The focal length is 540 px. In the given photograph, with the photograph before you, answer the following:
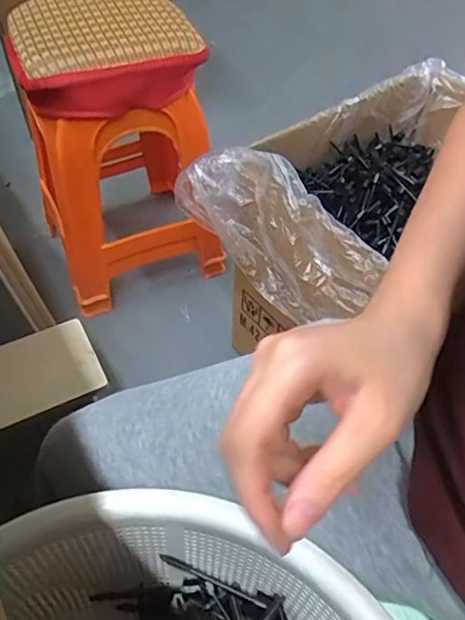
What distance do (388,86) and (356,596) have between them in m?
0.792

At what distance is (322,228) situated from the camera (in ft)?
2.146

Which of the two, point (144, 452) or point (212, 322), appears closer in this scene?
point (144, 452)

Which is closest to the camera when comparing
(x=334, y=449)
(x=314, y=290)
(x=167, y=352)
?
(x=334, y=449)

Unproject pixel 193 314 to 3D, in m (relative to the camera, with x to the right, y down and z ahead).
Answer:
(-0.085, 0.011, 1.152)

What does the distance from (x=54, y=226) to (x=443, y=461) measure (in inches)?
47.16

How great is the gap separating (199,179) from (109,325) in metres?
0.477

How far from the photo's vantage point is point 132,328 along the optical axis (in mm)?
1113

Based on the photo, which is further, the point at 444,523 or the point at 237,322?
the point at 237,322

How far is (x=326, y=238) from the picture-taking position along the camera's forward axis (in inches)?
25.55

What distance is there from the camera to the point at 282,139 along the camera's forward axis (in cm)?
78.2

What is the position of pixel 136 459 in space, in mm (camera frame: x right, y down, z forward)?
(-70, 109, 393)

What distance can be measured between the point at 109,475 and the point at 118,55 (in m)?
0.656

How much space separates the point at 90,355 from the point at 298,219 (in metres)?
0.405

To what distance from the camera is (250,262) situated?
0.755 meters

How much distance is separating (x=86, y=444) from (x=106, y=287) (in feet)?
2.387

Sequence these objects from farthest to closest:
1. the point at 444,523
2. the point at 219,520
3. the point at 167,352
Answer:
the point at 167,352 > the point at 219,520 > the point at 444,523

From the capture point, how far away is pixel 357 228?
0.785 meters

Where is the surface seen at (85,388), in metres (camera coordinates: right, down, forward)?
(-0.223, 0.119, 0.813)

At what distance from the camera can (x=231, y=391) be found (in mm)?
378

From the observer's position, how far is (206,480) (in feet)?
1.187

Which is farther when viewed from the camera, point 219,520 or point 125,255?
point 125,255

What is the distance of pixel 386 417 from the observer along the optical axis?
8.81 inches
